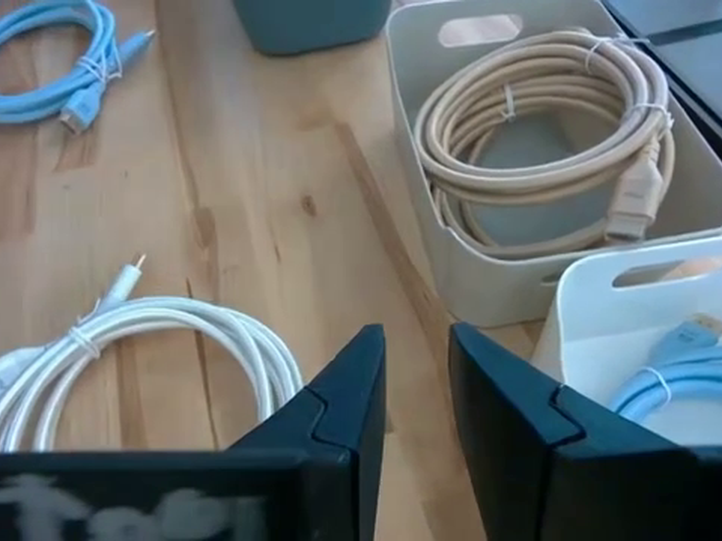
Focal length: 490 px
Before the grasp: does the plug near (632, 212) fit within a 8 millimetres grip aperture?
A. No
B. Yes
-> A
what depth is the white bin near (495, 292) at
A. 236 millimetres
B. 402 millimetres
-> A
